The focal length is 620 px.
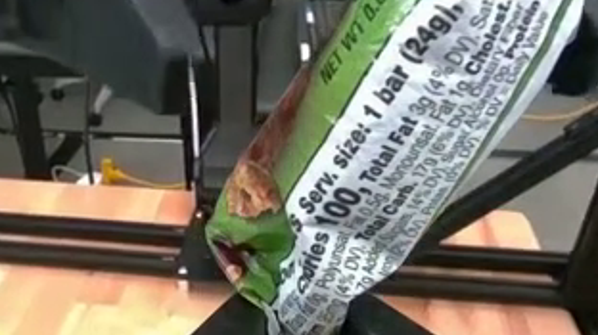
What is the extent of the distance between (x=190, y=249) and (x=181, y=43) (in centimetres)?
62.8

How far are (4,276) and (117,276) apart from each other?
0.428 ft

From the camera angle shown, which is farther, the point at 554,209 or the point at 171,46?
the point at 554,209

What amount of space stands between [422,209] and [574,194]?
2.496m

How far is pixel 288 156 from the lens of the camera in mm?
94

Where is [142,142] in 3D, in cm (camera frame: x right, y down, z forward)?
(-74.7, -11.9, 289.3)

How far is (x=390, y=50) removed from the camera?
0.280 ft

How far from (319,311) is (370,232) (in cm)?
1.4

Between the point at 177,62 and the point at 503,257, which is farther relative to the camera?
the point at 503,257

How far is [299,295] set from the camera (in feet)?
0.301

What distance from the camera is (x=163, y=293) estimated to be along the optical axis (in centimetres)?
66.6

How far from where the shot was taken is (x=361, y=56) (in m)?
0.087

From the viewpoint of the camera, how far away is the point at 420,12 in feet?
0.273

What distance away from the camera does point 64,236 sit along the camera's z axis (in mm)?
729

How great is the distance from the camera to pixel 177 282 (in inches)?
26.93

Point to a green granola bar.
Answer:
(407, 100)

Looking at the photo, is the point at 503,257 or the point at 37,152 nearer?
the point at 503,257

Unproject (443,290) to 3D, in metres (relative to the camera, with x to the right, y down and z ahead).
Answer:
(0.154, 0.133, 0.688)
